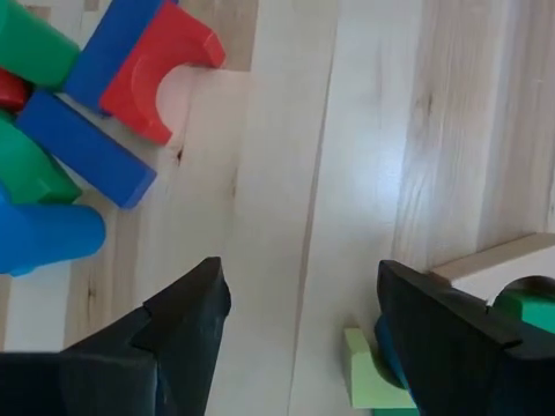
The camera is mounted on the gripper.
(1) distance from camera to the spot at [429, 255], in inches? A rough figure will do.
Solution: About 8 inches
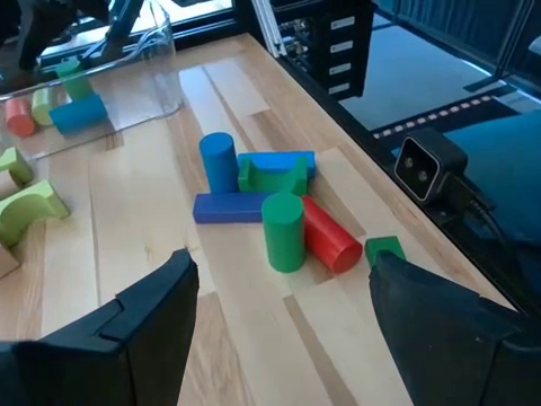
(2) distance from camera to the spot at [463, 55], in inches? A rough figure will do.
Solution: About 84 inches
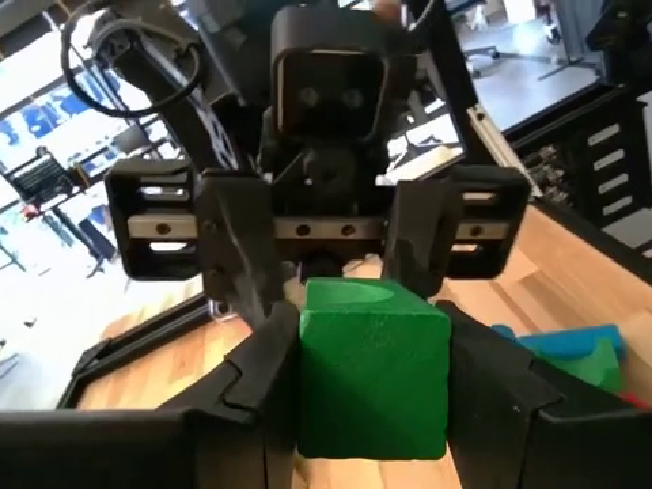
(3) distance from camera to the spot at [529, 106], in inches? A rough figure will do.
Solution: About 110 inches
